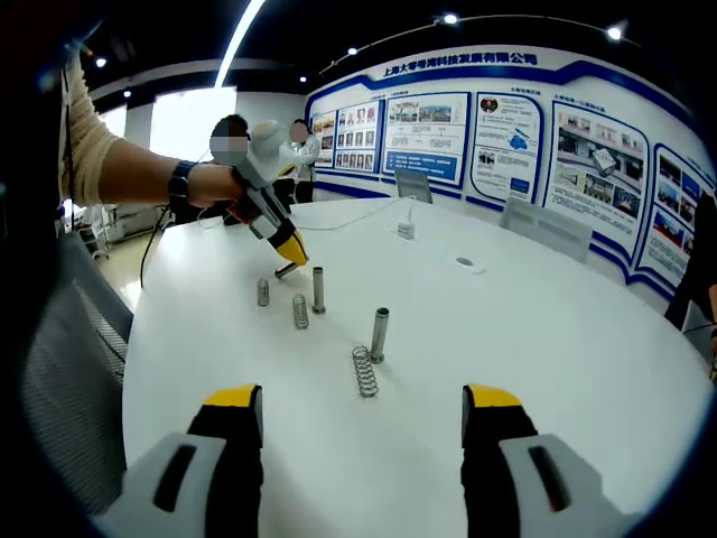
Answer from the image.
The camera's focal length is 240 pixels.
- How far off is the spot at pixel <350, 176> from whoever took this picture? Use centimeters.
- Somewhere near 341.1 centimeters.
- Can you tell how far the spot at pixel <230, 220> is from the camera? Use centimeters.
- Close to 61.3 centimeters.
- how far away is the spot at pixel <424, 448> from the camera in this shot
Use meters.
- It's about 0.137 meters away.
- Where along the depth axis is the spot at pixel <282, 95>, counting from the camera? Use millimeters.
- About 3589 millimeters from the camera.
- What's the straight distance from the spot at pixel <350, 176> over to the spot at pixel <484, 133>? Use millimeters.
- The distance is about 2191 millimeters.
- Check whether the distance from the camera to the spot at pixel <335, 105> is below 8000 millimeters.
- Yep.
